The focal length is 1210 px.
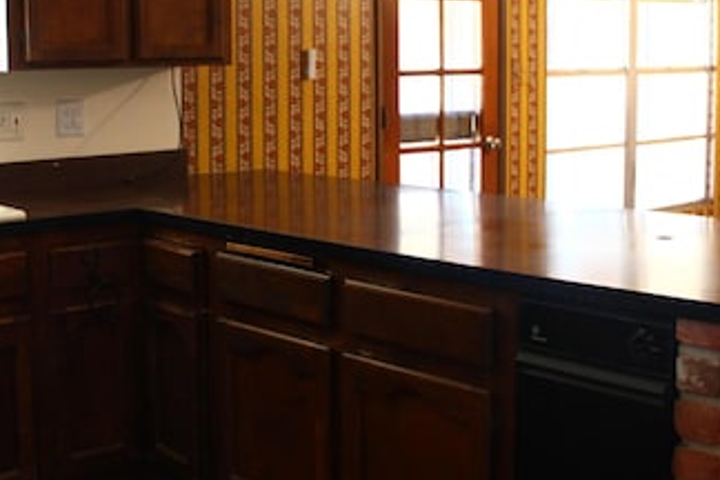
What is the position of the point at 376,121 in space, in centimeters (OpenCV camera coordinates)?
(7, -49, 501)

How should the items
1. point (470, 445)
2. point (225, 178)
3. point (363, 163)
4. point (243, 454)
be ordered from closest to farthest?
point (470, 445), point (243, 454), point (225, 178), point (363, 163)

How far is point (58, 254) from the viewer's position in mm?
3335

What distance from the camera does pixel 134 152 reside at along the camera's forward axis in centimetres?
419

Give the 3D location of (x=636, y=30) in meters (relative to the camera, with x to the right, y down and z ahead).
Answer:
(1.43, -1.09, 6.39)

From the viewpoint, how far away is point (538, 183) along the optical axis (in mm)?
5815

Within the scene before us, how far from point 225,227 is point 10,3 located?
41.0 inches

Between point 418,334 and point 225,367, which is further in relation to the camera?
point 225,367

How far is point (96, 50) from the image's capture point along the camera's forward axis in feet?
12.2

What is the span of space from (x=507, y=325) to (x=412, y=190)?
1.32 m

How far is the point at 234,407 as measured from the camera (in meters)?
3.26

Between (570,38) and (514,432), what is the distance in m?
3.74

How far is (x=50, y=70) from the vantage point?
3727 millimetres

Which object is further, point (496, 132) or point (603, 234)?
point (496, 132)

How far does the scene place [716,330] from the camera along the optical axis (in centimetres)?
219

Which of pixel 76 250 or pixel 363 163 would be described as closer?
pixel 76 250

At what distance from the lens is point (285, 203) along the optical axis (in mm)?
3532

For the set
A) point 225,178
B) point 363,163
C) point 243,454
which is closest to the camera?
point 243,454

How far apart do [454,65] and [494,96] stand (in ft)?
0.98

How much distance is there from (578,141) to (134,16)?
292cm

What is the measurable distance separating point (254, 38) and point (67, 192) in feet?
3.39

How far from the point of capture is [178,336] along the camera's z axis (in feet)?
11.2

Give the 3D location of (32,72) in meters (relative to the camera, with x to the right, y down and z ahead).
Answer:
(-1.07, -0.55, 3.87)
